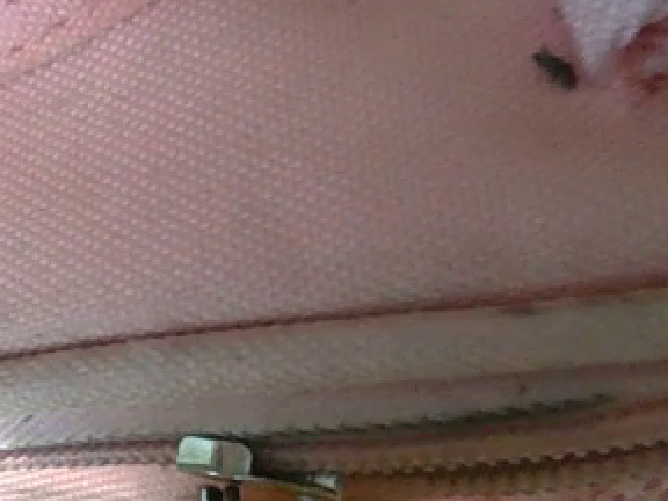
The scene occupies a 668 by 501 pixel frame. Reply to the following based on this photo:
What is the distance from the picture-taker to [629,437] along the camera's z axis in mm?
77

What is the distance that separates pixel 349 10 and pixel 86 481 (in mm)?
52

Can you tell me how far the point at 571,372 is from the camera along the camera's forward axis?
0.251 ft

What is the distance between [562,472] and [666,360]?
1.3cm

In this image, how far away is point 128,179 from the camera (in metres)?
0.078

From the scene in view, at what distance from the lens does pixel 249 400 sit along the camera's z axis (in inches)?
3.01

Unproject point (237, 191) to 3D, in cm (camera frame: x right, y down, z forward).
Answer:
(-0.8, -0.5, 7.7)

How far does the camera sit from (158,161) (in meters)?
0.078

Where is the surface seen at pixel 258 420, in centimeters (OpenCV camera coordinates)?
(-0.7, 1.4, 7.7)

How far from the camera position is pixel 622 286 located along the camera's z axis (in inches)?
2.99

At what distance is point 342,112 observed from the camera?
0.255ft

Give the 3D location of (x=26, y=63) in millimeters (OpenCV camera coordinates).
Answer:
(-27, -17, 79)

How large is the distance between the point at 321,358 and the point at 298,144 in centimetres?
1.8

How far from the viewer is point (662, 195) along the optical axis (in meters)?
0.076

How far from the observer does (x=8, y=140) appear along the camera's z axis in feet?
0.261

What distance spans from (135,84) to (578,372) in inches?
1.73
